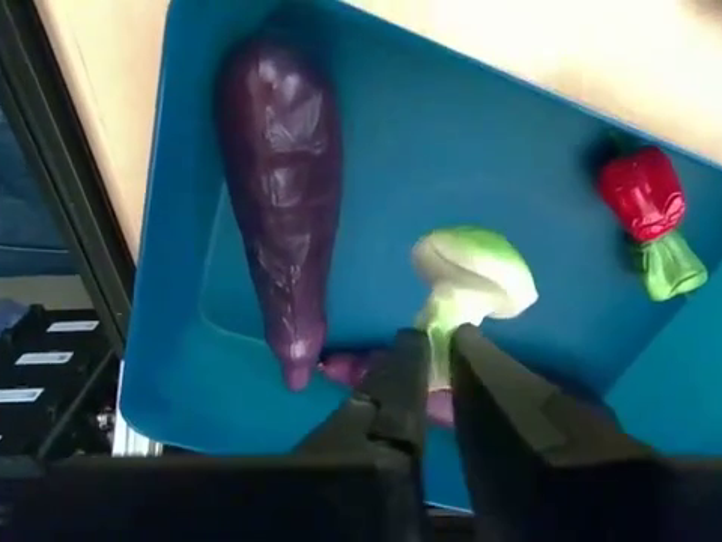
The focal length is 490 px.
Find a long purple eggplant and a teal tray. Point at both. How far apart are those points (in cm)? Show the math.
Long purple eggplant: at (282, 179), depth ≈ 16.9 cm
Teal tray: at (552, 226), depth ≈ 23.0 cm
Offset in the image plane ≈ 11.5 cm
Depth offset = 23.0 − 16.9 = 6.1 cm
Total distance = √(offset in the image plane² + depth offset²) = √(11.5² + 6.1²) = 13.0 cm
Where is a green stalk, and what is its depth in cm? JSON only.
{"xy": [673, 265], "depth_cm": 21.4}
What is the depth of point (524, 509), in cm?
6.6
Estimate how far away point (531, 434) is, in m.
0.064
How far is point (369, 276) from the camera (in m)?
0.247
